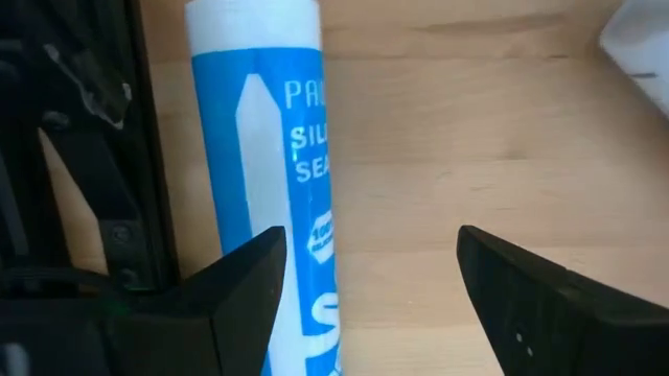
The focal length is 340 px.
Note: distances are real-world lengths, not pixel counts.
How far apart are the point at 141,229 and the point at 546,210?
17.8 cm

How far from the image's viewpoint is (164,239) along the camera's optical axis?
0.144 m

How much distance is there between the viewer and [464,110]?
0.468 feet

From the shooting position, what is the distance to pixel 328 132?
14.1 centimetres

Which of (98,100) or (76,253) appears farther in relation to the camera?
(76,253)

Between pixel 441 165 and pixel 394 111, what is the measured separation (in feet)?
0.105

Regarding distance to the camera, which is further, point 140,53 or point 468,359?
point 468,359

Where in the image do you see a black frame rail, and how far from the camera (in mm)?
(127,157), 124 mm

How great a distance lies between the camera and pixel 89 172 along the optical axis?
121 millimetres

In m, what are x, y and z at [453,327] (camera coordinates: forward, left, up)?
(0.173, -0.060, -0.071)

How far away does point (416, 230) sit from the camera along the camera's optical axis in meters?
0.156

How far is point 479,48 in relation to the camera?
0.447 feet

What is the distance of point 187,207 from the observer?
0.147 meters

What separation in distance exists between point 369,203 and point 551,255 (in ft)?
0.312

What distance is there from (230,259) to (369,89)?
0.298 feet

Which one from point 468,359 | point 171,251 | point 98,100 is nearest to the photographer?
point 98,100

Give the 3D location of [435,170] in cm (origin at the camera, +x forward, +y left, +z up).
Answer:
(14.9, -4.4, 0.8)

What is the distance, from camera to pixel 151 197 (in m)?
0.135
